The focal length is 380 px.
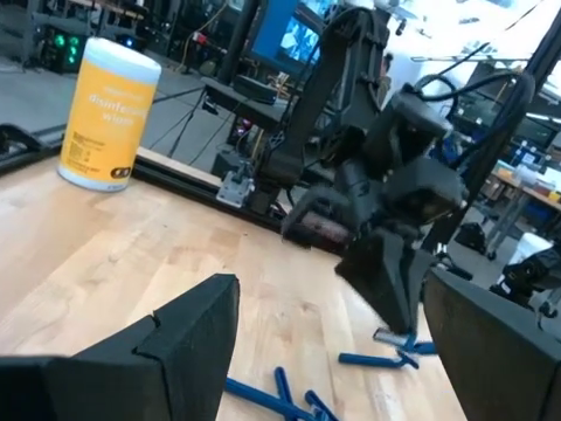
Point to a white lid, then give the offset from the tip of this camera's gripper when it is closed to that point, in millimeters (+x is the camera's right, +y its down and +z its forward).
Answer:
(124, 59), offset (-235, -235, 436)

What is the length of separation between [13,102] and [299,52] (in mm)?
2880

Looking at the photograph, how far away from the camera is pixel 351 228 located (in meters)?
0.31

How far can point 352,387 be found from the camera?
0.43 meters

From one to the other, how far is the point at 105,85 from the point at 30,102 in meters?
3.36

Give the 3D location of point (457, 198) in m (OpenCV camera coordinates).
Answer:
(0.146, -0.010, 0.305)

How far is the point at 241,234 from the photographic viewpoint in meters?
0.68

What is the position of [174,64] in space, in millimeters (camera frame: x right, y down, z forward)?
(-1506, -2078, 5467)

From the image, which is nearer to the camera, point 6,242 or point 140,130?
point 6,242

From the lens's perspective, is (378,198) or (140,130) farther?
(140,130)

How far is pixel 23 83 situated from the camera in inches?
141.55

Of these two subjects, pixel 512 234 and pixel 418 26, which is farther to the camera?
pixel 418 26

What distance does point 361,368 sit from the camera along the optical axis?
18.50 inches

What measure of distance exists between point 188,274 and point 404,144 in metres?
0.32

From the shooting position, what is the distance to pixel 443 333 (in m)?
0.09

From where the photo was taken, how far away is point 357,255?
1.009 feet

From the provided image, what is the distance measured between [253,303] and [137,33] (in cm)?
600.0

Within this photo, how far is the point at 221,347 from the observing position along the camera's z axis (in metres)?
0.09
